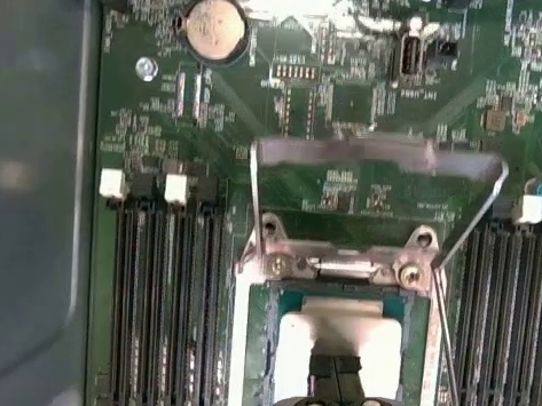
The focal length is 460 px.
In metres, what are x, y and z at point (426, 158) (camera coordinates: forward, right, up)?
(0.159, 0.056, 0.016)

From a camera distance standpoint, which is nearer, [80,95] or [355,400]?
[355,400]

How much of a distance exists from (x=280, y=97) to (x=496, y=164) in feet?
0.264

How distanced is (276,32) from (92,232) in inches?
3.80

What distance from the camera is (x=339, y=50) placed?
158 millimetres

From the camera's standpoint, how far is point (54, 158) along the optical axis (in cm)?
14.5

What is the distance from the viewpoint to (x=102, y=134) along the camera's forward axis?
0.165m

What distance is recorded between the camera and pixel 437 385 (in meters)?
0.163

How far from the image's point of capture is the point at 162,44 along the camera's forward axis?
0.162 meters

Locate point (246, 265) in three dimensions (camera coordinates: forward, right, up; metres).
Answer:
(0.164, -0.008, -0.022)

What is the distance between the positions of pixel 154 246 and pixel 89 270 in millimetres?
26

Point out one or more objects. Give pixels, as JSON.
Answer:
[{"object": "thin silvery window-frame cpu cover", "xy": [367, 153]}, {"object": "thin silver wire lever", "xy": [444, 333]}]

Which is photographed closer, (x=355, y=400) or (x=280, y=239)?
(x=355, y=400)

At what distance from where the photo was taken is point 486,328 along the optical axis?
0.160 metres

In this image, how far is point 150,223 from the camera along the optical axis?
0.536 feet

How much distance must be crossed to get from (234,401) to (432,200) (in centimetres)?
10.3

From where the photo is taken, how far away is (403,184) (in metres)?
0.160
